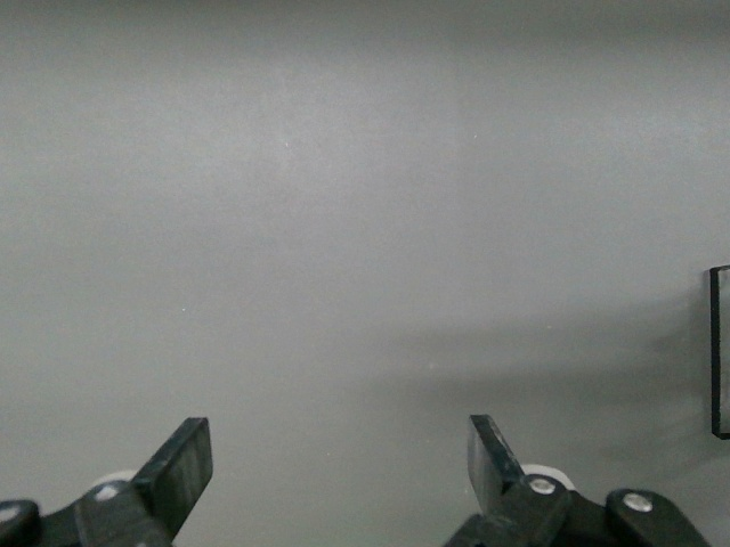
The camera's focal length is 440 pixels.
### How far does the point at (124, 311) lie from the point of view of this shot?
The point at (124, 311) sits about 57.0 cm away.

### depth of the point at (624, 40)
I'd estimate 51.4 cm.

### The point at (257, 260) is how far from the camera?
Approximately 55.7 cm.

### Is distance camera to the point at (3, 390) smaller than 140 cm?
Yes

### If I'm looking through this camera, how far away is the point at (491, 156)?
Approximately 53.4 cm.

